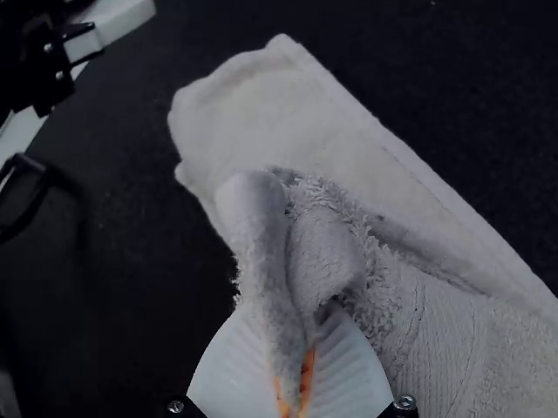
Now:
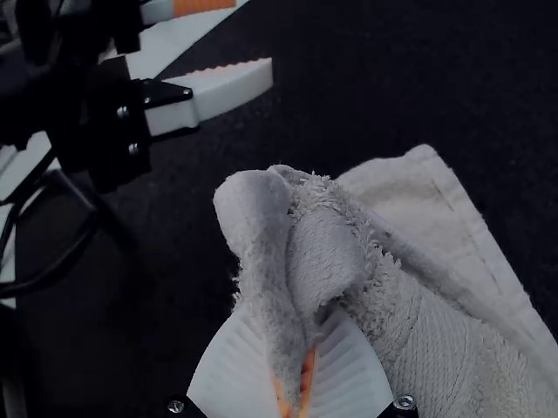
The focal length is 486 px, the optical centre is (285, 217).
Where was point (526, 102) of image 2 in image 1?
out of view
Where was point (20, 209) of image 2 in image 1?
out of view
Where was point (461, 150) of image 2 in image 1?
[321, 39]
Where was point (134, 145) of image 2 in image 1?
[60, 73]
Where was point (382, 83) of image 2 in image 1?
[260, 11]
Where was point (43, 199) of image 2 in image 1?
[10, 184]
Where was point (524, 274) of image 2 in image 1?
[379, 110]
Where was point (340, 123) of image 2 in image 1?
[229, 48]
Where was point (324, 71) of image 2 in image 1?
[217, 16]
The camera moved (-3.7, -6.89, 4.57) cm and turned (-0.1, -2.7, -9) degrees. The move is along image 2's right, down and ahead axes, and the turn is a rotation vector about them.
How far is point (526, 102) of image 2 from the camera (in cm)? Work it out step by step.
Same point in image 1: out of view, so can't triangulate
Depth by eye ≈ 21.4 cm
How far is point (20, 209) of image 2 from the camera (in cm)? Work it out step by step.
Same point in image 1: out of view, so can't triangulate
Depth by eye ≈ 46.1 cm
